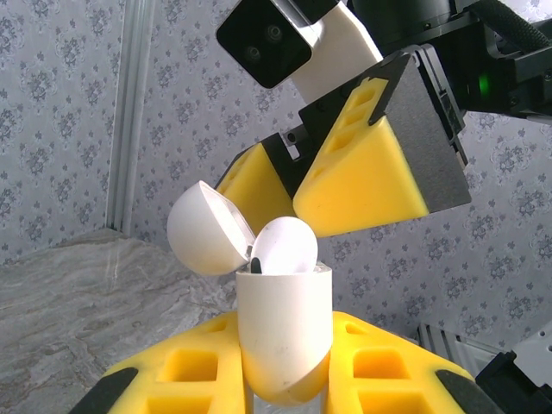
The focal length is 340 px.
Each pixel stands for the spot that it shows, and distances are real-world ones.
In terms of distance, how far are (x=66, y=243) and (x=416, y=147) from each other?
73.5cm

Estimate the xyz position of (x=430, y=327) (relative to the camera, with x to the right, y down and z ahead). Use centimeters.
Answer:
(30.7, 24.4, 68.5)

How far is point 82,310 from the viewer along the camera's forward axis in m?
0.502

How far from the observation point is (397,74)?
0.381ft

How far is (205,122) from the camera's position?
72.8cm

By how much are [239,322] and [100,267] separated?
2.097ft

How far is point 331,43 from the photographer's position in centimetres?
16.4

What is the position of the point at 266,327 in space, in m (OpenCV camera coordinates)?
(-0.003, 0.023, 0.065)

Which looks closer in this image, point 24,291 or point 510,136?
point 24,291

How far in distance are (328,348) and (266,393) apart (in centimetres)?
1.5

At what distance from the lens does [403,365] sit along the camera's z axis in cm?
6.4

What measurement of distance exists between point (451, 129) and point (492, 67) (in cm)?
10.1

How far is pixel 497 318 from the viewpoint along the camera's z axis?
65.2cm

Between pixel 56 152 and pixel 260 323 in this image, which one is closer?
pixel 260 323

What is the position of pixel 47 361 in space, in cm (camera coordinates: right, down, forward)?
(-28.2, 18.7, 40.5)

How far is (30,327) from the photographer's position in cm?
45.0

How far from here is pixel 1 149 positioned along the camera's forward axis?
0.533m

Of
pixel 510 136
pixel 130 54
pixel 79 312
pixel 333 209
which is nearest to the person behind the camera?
pixel 333 209

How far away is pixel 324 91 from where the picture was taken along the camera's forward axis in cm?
17.8

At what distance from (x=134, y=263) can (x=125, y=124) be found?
317 mm

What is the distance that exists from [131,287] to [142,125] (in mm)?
380

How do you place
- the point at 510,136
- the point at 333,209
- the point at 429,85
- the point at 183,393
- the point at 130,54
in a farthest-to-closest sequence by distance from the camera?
1. the point at 130,54
2. the point at 510,136
3. the point at 429,85
4. the point at 333,209
5. the point at 183,393

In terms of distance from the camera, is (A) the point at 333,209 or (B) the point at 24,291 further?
(B) the point at 24,291
